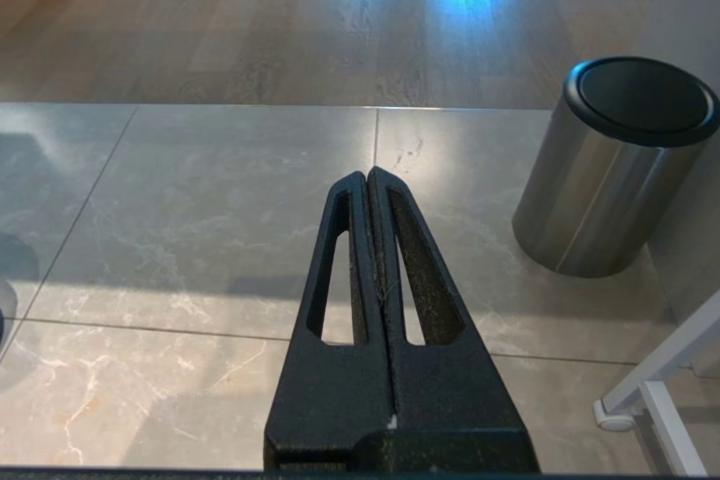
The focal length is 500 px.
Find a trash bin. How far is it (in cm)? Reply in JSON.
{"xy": [638, 114], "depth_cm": 66.1}
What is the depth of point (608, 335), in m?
0.77
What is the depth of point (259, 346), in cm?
78.7
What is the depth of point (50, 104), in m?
1.21
